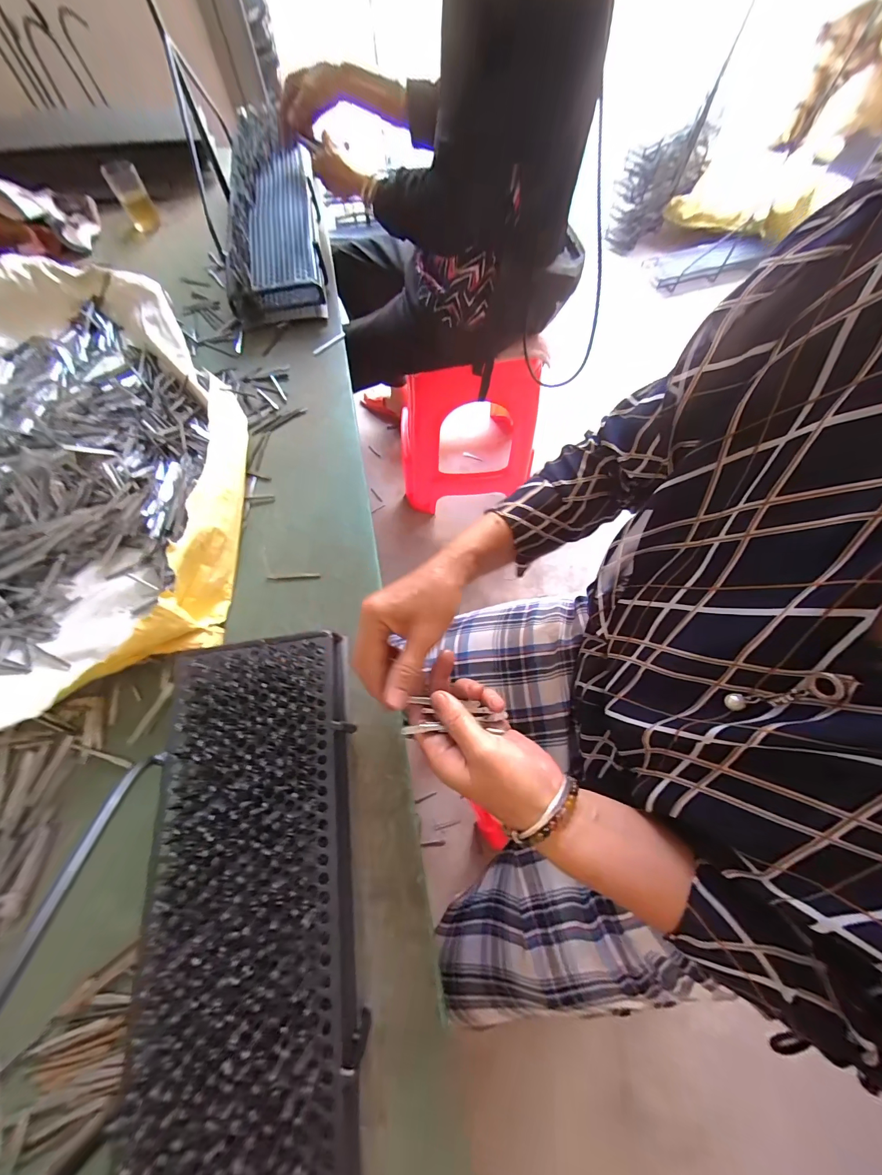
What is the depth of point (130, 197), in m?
0.72
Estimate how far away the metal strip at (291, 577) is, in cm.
45.0
